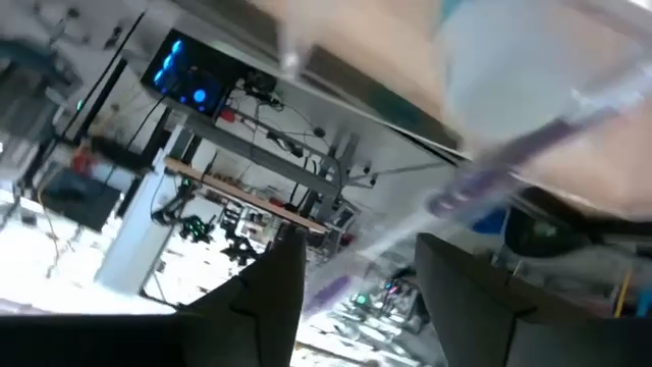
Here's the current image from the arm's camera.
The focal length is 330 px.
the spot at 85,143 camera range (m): 2.48
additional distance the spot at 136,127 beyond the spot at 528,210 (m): 2.38
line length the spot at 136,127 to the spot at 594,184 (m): 3.06
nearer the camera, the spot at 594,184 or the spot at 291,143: spot at 594,184
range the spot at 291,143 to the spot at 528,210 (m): 2.45
